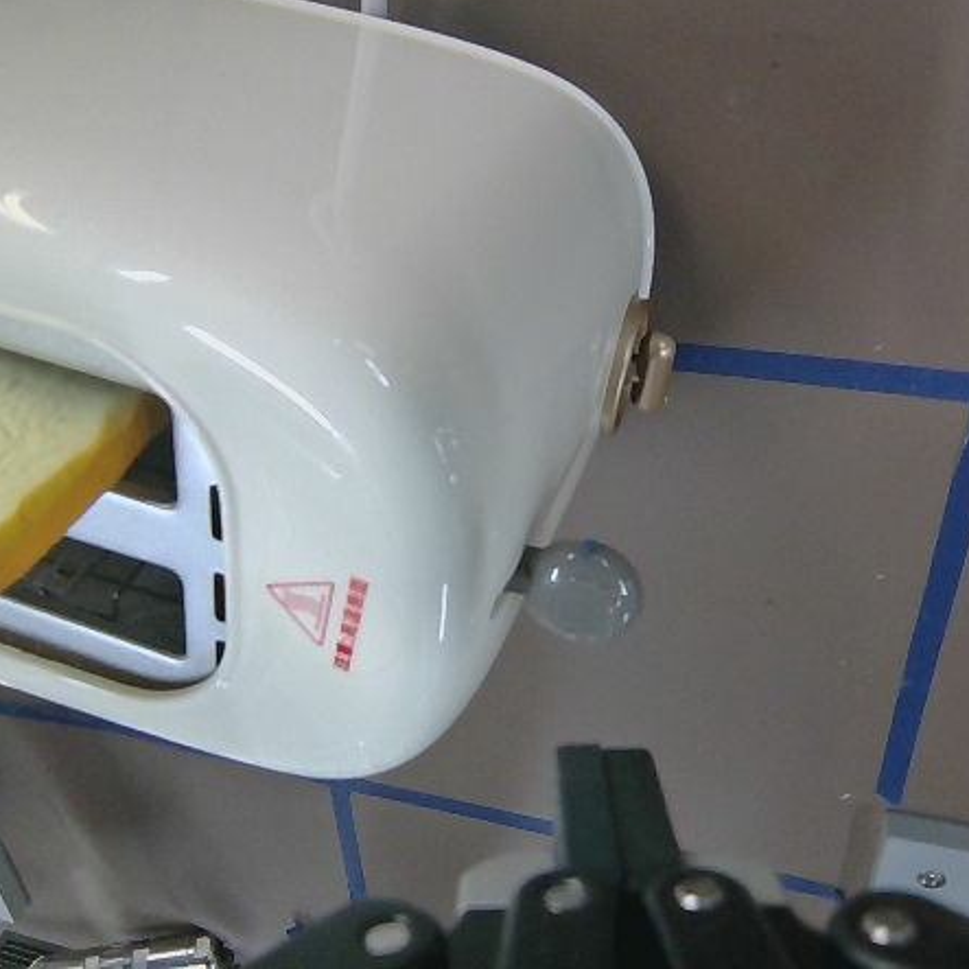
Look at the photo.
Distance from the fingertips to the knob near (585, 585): 4.9 centimetres.
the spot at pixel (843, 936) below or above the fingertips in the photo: Below.
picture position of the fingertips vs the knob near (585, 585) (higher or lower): Lower.
